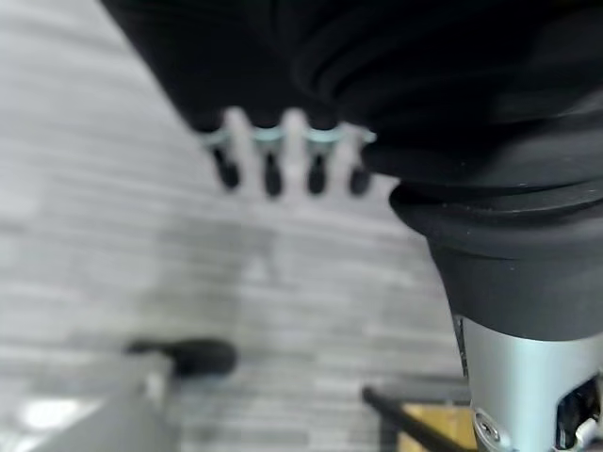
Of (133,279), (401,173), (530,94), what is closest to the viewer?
(530,94)

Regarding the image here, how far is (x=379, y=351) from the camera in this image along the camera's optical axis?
0.588 meters

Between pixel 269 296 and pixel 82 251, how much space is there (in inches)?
12.75

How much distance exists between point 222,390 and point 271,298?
0.175 meters

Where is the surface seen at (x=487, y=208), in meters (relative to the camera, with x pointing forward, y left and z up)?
(0.073, -0.044, 0.009)

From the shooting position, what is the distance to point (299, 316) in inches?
22.21

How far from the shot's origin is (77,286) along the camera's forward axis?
487mm

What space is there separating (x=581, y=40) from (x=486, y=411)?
12.5 centimetres

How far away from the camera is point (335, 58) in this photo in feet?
0.222

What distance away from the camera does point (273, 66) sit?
0.084 metres

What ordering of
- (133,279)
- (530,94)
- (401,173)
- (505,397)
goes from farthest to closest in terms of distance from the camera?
1. (133,279)
2. (505,397)
3. (401,173)
4. (530,94)

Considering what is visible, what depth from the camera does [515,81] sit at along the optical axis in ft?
0.175

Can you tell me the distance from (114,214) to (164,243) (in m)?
0.097

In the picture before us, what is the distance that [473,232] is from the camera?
2.97 inches

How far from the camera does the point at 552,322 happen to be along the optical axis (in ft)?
0.279

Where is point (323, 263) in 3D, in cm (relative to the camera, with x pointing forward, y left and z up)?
(59.4, -3.2, -4.1)

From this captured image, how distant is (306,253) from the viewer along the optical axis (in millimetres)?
589

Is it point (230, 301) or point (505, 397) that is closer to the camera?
point (505, 397)

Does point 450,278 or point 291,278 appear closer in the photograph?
point 450,278

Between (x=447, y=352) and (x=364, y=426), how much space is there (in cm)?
22.7

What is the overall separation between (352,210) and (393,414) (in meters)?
0.380

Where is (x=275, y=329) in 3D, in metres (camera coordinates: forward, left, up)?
(0.550, 0.061, -0.161)

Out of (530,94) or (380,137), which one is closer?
(530,94)
